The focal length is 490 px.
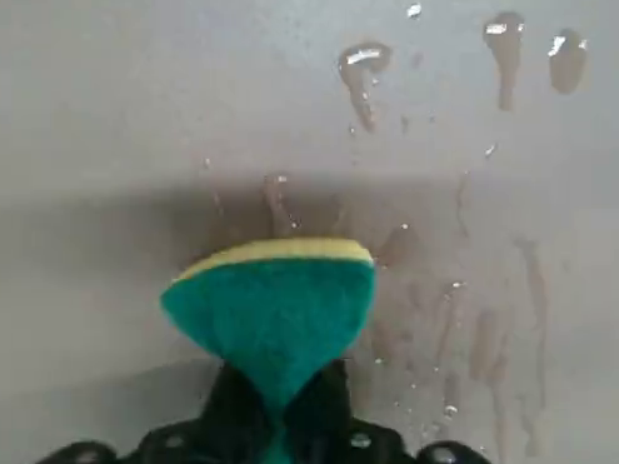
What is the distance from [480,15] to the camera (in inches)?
5.89

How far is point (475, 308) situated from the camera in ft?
0.57

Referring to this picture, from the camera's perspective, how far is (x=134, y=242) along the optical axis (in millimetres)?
168

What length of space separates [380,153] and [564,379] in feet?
0.36

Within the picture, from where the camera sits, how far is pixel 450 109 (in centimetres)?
15.6

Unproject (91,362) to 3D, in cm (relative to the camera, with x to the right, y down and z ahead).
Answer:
(-8.0, 4.8, 17.8)

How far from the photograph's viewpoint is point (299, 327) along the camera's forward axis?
12.7 centimetres

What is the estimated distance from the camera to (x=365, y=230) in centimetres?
16.6

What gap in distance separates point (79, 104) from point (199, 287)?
0.250ft

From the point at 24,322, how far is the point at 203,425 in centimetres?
10.3

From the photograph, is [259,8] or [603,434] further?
[603,434]

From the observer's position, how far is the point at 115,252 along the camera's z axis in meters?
0.17

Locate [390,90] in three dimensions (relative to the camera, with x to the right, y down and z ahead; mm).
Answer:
(26, -45, 155)

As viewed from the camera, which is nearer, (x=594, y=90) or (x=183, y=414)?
(x=594, y=90)

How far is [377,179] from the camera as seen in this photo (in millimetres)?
162

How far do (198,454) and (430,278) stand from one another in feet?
0.33
